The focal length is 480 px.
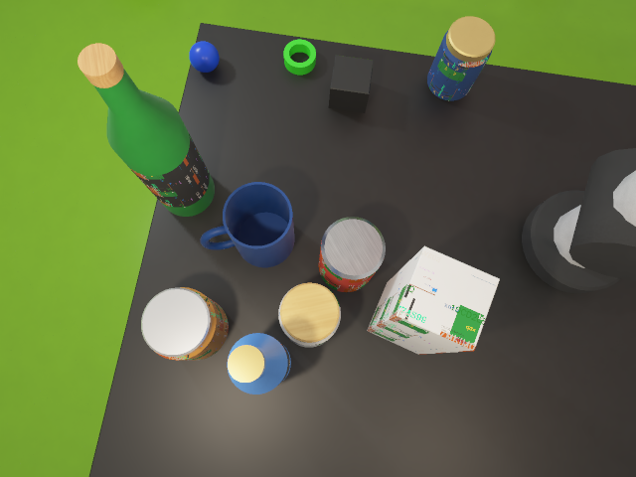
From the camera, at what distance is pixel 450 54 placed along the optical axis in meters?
0.63

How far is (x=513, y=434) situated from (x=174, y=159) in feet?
1.72

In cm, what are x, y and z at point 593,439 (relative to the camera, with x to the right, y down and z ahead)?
(34.7, 25.3, 60.3)

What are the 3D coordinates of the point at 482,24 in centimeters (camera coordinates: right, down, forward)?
(21.4, -27.8, 62.3)

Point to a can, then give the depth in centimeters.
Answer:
(351, 253), 54.2 centimeters

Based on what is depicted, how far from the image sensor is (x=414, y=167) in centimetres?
68.9

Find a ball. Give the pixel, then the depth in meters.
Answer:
(204, 57), 0.681 meters

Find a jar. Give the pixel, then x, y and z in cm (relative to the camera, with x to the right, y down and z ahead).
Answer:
(460, 58), at (18.5, -23.4, 62.1)

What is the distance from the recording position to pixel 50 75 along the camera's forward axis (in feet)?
5.29

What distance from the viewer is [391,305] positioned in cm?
49.3

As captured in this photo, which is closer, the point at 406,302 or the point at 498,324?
the point at 406,302

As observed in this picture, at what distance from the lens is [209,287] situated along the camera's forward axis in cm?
63.8

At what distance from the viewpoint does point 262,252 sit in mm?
560

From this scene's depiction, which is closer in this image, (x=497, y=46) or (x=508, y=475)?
(x=508, y=475)

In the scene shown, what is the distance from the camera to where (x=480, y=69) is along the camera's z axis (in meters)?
0.65

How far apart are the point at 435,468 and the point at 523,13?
167.8cm

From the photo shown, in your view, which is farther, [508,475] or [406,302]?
[508,475]

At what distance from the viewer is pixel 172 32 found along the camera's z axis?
166.5cm

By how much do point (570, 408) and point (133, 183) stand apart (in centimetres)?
134.6

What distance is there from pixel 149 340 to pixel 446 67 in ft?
1.67
